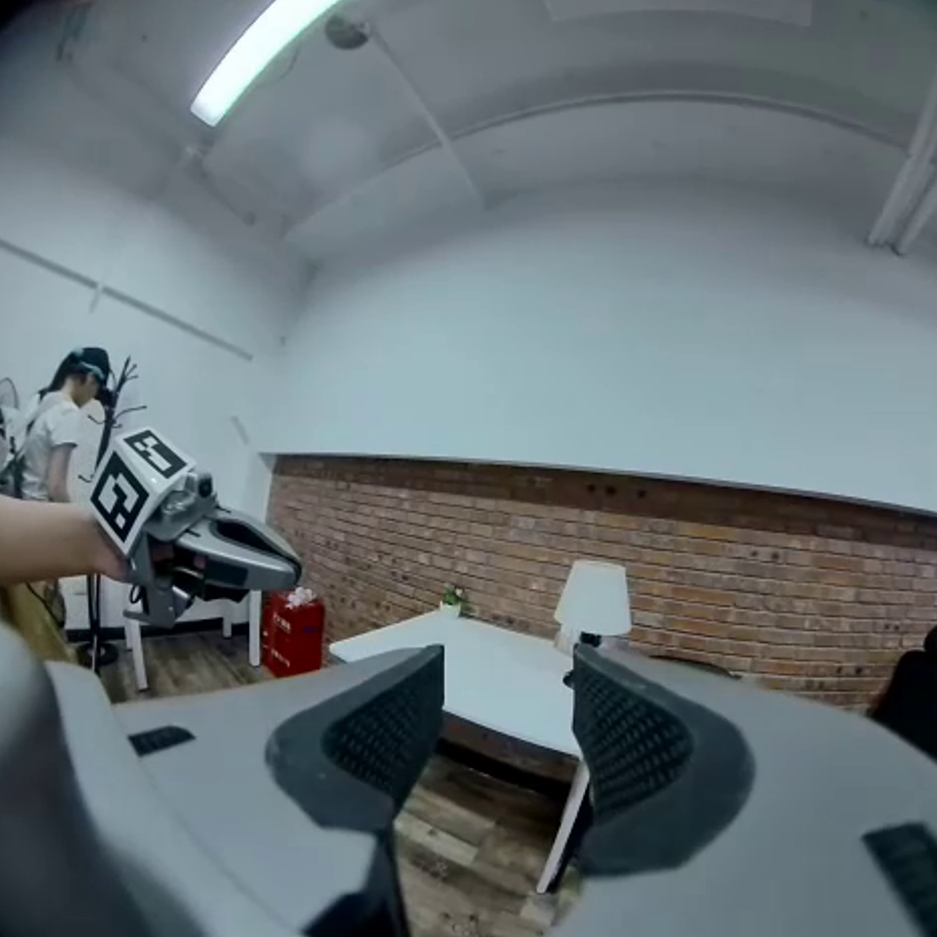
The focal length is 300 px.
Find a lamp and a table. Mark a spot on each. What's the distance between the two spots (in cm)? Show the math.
Lamp: pixel (590, 600), depth: about 75.3 cm
Table: pixel (453, 672), depth: about 79.0 cm
Gap in the image plane: about 43.8 cm
Depth gap = 79.0 - 75.3 = 3.7 cm
Distance = sqrt(gap in the image plane^2 + depth gap^2) = sqrt(43.8^2 + 3.7^2) = 44.0 cm
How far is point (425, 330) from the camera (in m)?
1.412
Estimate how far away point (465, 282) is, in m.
1.375
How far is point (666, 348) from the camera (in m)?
0.997
